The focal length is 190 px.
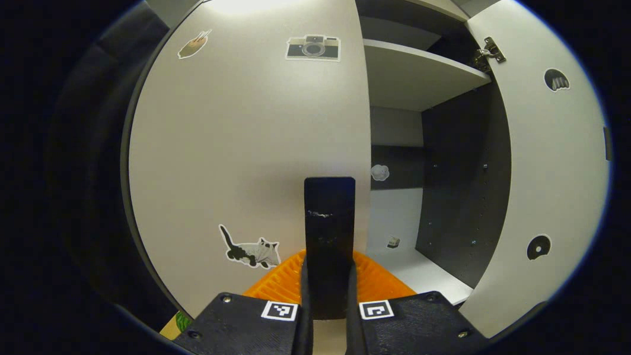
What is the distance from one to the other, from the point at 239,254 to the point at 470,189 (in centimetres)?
38.1

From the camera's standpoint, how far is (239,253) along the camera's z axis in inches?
5.80

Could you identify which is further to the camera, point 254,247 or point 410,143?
point 410,143

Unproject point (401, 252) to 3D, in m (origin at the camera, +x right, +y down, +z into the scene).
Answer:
(0.247, 0.252, 0.478)

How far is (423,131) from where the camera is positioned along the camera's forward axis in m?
0.433

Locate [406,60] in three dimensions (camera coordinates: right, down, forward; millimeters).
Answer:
(123, -182, 191)

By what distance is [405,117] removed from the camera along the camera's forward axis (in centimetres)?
43.4

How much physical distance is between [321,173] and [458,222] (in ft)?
1.144

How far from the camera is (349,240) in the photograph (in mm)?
111

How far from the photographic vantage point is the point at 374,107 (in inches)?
16.91

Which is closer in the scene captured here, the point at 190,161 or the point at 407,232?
the point at 190,161

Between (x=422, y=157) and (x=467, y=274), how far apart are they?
0.355 meters

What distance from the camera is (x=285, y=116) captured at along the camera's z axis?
0.456 ft

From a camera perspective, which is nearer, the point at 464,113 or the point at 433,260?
the point at 464,113

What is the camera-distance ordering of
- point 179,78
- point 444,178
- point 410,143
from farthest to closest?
point 410,143, point 444,178, point 179,78

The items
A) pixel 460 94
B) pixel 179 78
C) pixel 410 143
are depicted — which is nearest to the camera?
pixel 179 78

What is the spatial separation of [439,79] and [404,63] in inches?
3.36

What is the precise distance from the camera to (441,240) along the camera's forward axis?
14.05 inches

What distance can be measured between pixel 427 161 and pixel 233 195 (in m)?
0.461

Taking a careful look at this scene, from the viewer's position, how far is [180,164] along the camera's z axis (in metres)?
0.137

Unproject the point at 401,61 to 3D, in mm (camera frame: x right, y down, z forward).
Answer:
(118, -182, 197)

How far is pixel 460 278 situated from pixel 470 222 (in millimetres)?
147

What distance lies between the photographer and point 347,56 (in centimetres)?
13.6
